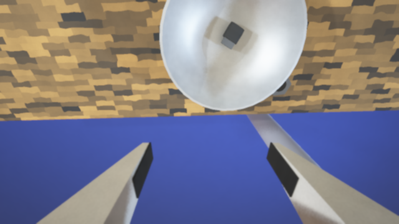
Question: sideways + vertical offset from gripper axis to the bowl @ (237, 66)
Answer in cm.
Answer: 5.6 cm right / 3.4 cm up

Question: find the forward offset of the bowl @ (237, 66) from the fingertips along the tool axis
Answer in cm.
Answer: 16.3 cm

